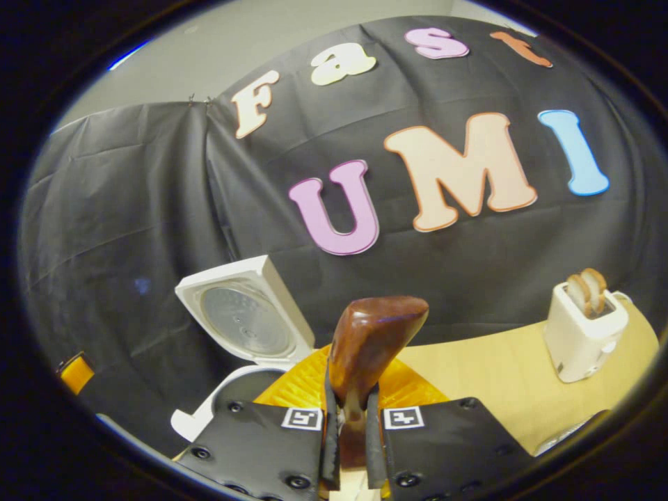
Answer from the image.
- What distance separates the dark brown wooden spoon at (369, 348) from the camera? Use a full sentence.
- From the viewpoint of this photo, the dark brown wooden spoon at (369, 348) is 72 millimeters away.
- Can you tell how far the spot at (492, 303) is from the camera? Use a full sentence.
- The spot at (492, 303) appears at a camera distance of 532 millimeters.
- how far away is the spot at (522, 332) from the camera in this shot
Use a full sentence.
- Looking through the camera, the spot at (522, 332) is about 397 millimeters away.
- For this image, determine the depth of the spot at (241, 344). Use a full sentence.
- The estimated depth of the spot at (241, 344) from the camera is 410 millimeters.
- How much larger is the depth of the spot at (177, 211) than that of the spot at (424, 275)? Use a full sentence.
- The offset in depth of the spot at (177, 211) relative to the spot at (424, 275) is 155 millimeters.
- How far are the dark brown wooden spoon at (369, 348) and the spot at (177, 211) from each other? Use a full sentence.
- A straight line from the dark brown wooden spoon at (369, 348) to the spot at (177, 211) would be 1002 millimeters long.
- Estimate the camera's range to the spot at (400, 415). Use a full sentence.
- As far as I can tell, the spot at (400, 415) is 59 millimeters from the camera.
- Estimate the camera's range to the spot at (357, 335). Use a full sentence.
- The camera is separated from the spot at (357, 335) by 72 millimeters.
